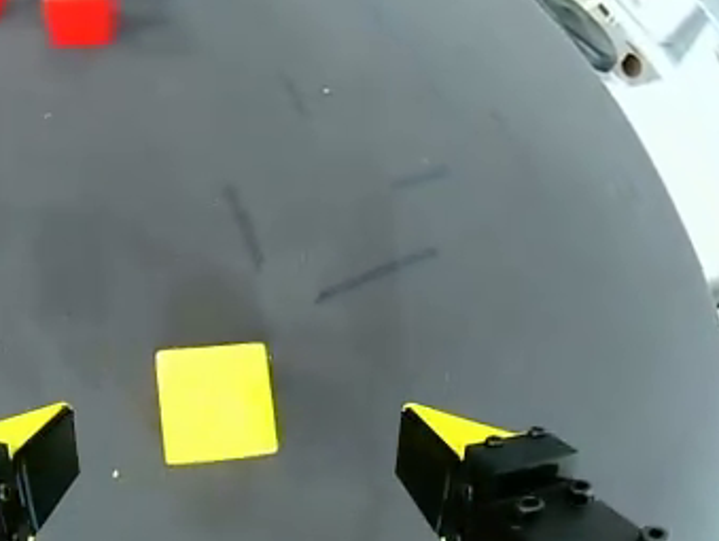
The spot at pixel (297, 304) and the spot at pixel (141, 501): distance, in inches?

3.4 inches.

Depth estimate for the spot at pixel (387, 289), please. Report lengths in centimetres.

17.1 centimetres.

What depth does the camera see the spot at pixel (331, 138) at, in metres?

0.189 metres.

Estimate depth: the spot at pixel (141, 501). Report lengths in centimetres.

11.4 centimetres.

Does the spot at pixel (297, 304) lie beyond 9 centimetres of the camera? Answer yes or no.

Yes.

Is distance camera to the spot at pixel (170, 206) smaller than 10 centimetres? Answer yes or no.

No.

